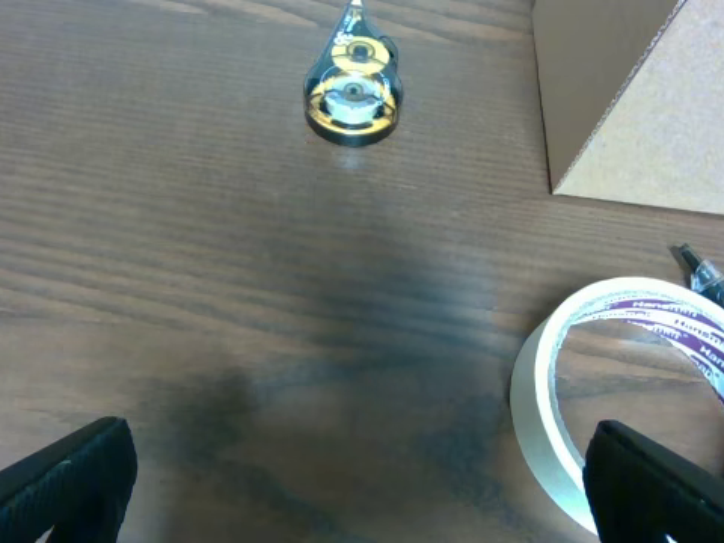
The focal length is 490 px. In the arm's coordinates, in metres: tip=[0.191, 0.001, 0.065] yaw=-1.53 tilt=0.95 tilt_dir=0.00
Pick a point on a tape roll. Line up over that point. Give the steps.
Tape roll: pixel (646, 302)
Spot straight below the gripper: (337, 482)
Error right in the image ≈ 0.114 m
Error up in the image ≈ 0.062 m
Image right, in the arm's axes = (cos(yaw), sin(yaw)) = (cos(-1.53), sin(-1.53)) = (0.041, -0.999)
Image up, in the arm's axes = (-sin(yaw), cos(yaw)) = (0.999, 0.041)
Move = error right × image right + error up × image up = 0.114 × (0.041, -0.999) + 0.062 × (0.999, 0.041) = (0.067, -0.111) m
New position = tip + move = (0.191, 0.001) + (0.067, -0.111) = (0.258, -0.110) m
Length of the move = √(0.067² + (-0.111)²) = 0.130 m
Lined up before the move (within 0.02 m)? 0.130 ≥ 0.02, so no
